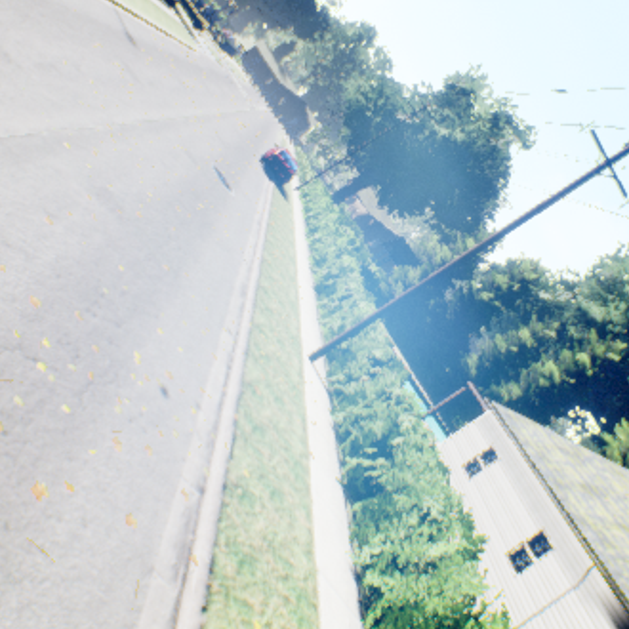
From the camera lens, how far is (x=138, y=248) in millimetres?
9450

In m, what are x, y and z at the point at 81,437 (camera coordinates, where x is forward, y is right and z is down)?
(5.77, -1.92, 0.97)

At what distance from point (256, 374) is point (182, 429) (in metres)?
3.34

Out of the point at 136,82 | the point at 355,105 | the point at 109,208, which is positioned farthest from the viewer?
the point at 355,105

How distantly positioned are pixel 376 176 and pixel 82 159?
191ft

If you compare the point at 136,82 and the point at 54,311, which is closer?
the point at 54,311

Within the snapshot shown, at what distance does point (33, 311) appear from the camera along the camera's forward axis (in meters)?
6.13

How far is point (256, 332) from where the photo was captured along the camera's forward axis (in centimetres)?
1236

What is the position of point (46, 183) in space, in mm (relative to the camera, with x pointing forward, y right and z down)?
(7862, -3229, -1676)

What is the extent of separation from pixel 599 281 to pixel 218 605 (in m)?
72.5

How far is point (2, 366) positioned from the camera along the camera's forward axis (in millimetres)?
5342

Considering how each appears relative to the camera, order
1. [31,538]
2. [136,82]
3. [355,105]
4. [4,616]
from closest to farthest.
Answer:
[4,616]
[31,538]
[136,82]
[355,105]

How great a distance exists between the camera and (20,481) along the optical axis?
16.0 ft

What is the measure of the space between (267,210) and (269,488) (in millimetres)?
17012

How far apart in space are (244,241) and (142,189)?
607 centimetres

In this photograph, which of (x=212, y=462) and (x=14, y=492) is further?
(x=212, y=462)

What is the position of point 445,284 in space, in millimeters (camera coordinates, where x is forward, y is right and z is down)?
(51469, 11355, -2752)

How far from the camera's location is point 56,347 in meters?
6.15

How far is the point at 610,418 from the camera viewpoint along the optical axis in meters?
70.8

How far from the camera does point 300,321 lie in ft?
56.3

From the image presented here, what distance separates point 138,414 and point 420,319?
45.5m

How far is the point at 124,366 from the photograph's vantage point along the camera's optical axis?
7.14 meters

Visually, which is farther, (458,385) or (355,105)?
(355,105)
